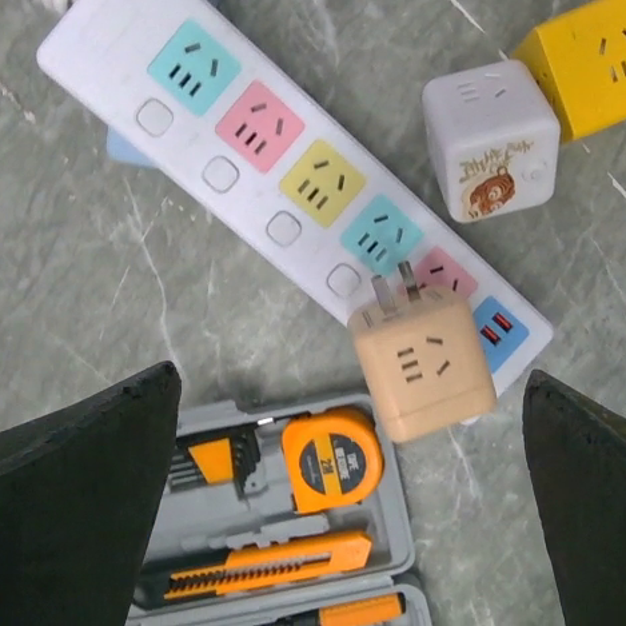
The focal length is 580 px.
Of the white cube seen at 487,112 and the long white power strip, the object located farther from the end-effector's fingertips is the long white power strip.
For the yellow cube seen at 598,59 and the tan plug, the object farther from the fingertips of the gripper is the yellow cube.
